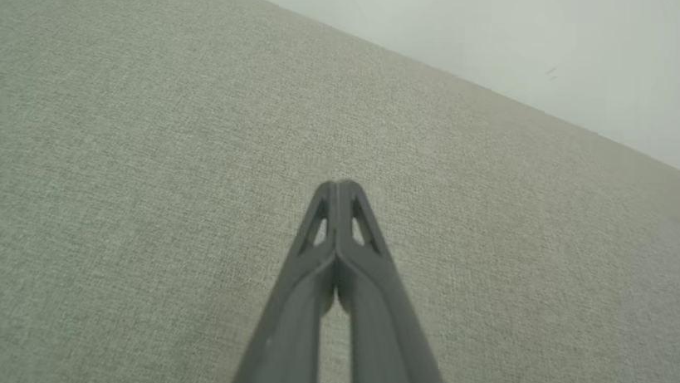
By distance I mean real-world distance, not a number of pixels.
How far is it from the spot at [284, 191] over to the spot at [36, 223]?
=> approx. 11.4 centimeters
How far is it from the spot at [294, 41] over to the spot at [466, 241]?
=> approx. 22.0 centimeters
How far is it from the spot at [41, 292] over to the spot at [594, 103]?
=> approx. 71.4 centimeters
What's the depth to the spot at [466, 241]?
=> approx. 24.9 centimeters
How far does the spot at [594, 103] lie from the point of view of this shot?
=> approx. 62.4 centimeters
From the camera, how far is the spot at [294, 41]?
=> approx. 34.4 centimeters
